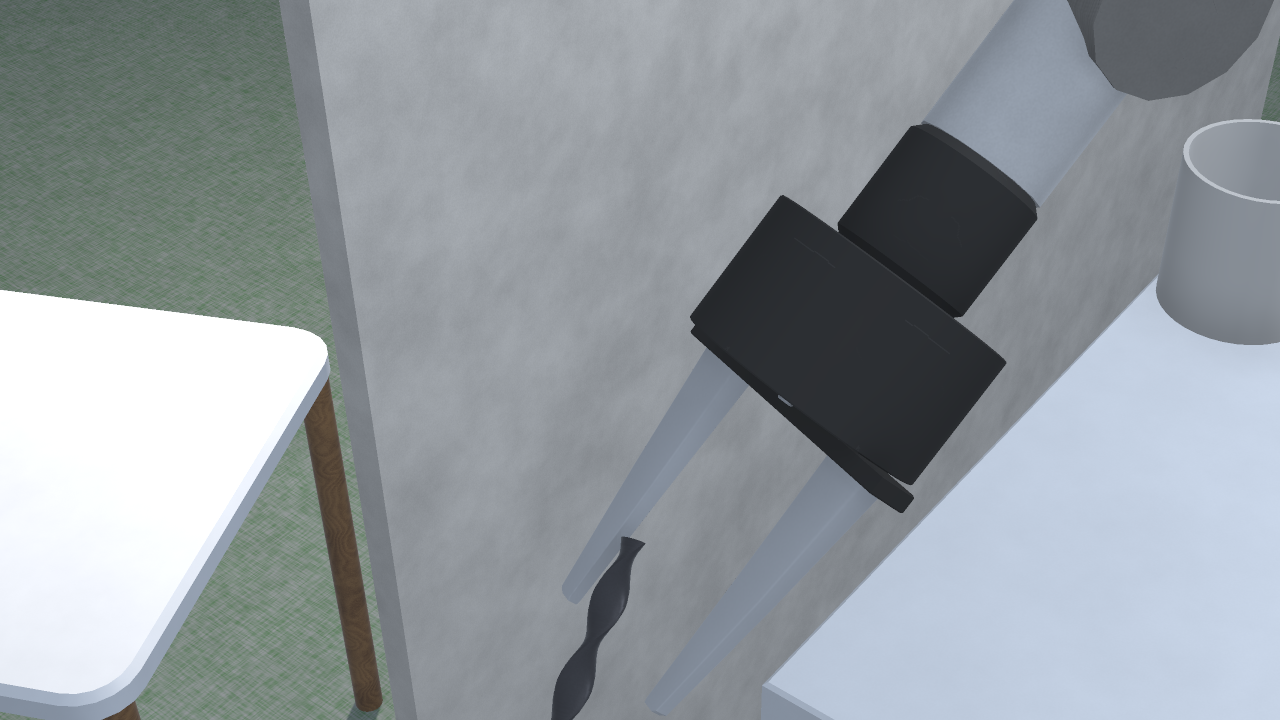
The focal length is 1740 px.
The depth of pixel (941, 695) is 788 mm.
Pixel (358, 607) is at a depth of 1691 mm.
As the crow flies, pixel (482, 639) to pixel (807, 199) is 363 mm.
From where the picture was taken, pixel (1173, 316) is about 1005 mm away.
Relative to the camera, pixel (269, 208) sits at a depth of 2528 mm.
